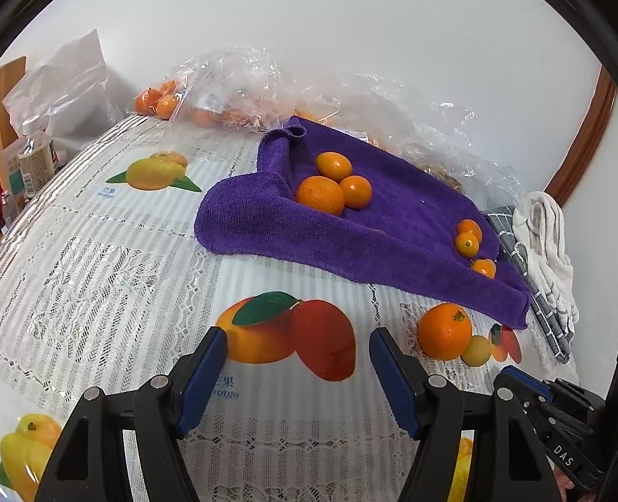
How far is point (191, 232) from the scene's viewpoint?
15.8 cm

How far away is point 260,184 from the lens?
0.497ft

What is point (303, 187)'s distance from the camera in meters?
0.195

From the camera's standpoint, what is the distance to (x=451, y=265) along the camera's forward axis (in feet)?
0.603

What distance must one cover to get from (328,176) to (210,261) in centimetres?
15.8

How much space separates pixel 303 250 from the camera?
0.168 m

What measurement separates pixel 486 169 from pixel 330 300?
389mm

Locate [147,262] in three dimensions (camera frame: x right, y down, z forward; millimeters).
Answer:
(-97, 6, 130)

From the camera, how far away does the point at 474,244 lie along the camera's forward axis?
0.841ft

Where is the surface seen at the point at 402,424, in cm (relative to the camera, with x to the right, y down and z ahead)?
(3.2, 5.6, 6.4)

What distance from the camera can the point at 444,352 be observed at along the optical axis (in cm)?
14.2

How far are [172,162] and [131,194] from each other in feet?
0.190

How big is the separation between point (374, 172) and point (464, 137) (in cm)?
20.8

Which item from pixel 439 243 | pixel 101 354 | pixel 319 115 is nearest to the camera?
pixel 101 354

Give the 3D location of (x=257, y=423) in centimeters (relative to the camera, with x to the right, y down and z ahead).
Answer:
(-2.3, 7.9, 9.5)

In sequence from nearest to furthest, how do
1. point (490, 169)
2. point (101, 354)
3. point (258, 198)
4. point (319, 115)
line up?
point (101, 354)
point (258, 198)
point (319, 115)
point (490, 169)

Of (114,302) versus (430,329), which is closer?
(114,302)

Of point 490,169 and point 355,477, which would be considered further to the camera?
point 490,169

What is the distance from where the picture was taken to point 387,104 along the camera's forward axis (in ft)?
1.152

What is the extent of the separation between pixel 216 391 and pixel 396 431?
0.337 feet

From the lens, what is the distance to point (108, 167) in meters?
0.168

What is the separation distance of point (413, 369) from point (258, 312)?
3.49 inches

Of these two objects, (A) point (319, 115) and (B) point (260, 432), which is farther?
(A) point (319, 115)
